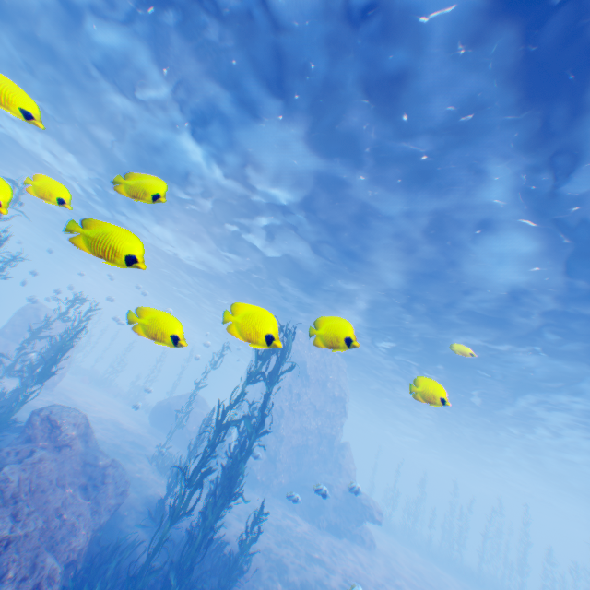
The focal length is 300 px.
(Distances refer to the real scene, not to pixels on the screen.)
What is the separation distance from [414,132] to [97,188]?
21139 mm

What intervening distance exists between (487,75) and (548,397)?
1966 cm

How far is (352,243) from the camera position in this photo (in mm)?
13703

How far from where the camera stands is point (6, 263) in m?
13.4

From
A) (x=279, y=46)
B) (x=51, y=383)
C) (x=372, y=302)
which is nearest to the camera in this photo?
(x=279, y=46)

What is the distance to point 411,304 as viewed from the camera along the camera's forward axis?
15.9 metres

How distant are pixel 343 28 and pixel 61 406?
564 inches

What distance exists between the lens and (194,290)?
3183cm

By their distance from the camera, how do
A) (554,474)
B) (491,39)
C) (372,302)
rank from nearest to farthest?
(491,39) < (372,302) < (554,474)

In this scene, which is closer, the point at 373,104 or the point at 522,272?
the point at 373,104

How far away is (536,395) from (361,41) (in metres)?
21.6

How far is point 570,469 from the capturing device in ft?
93.4

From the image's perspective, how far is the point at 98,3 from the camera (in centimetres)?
913

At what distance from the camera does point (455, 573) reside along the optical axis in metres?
27.9

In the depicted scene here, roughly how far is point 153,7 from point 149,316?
1014 centimetres

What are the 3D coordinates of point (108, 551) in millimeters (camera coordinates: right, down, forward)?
(-5507, 7574, 8703)

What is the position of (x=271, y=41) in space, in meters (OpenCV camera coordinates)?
(-0.63, -6.85, 7.95)

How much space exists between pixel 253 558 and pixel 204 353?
7146cm

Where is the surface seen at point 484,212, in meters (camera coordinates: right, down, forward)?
(6.12, -2.66, 9.52)

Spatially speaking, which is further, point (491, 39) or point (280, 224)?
point (280, 224)

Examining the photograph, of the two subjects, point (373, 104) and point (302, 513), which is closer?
point (373, 104)

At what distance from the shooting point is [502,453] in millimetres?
33938

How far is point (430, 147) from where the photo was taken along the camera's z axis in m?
8.54
